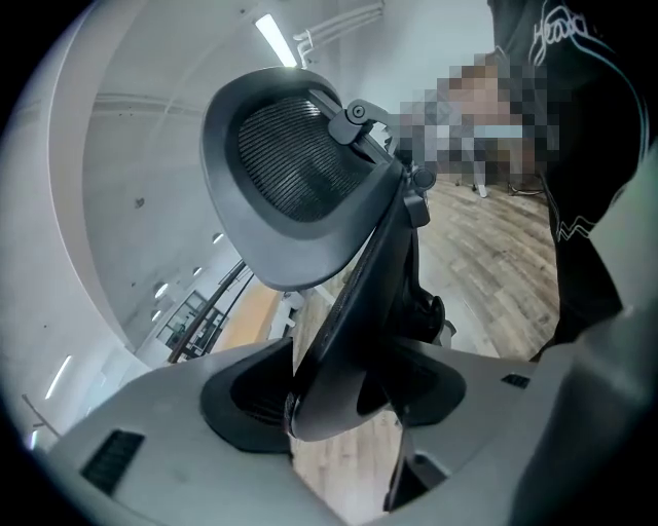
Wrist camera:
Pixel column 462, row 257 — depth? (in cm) 111.9 centimetres
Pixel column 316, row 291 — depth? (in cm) 227.7 centimetres
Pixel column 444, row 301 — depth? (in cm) 98.7 centimetres
